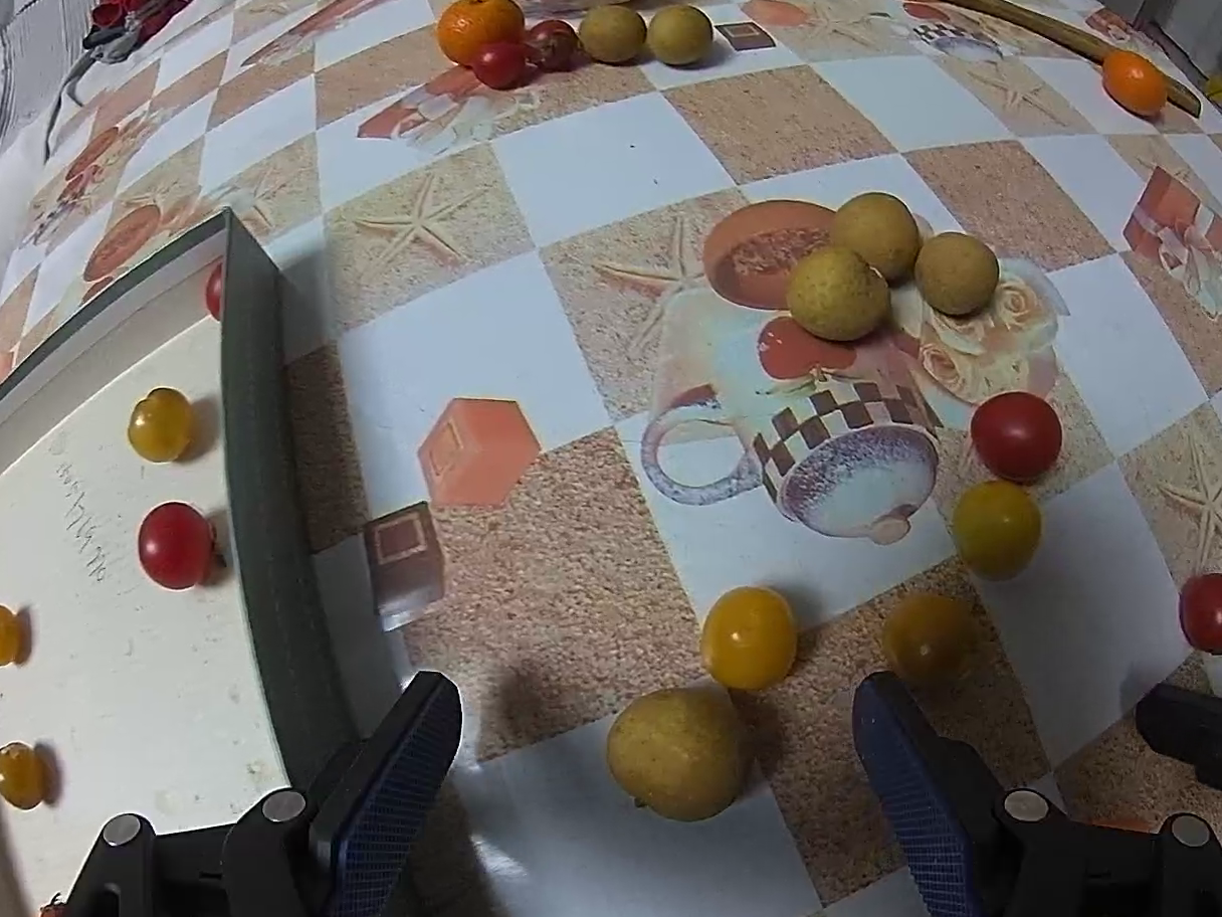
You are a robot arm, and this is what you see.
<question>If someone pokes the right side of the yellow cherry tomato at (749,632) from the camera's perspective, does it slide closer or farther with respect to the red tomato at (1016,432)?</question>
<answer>Farther</answer>
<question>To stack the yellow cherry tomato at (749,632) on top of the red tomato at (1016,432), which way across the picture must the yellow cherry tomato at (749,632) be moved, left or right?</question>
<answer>Right</answer>
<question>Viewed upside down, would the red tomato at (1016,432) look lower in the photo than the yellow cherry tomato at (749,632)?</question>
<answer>Yes</answer>
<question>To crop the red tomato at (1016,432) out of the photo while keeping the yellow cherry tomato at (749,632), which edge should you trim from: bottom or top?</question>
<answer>Top</answer>
